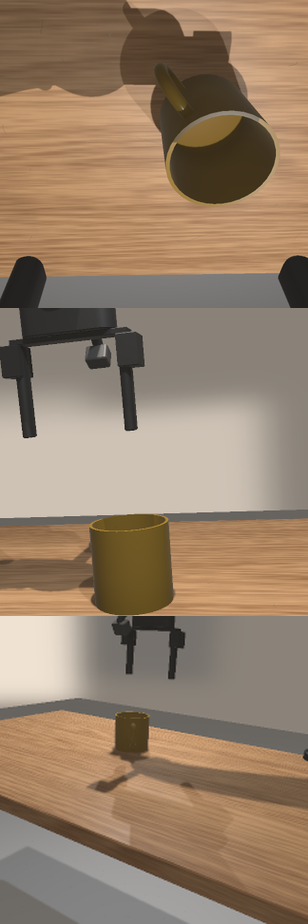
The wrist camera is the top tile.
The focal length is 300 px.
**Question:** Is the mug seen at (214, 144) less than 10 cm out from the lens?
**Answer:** no

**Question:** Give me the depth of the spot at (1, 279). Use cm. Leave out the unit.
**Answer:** 166.9

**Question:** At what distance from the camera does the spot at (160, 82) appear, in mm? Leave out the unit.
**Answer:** 207

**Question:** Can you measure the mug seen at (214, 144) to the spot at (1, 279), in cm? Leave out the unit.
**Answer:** 180.2

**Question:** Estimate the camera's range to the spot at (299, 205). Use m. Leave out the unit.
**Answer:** 0.359

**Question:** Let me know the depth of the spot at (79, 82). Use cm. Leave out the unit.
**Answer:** 27.0

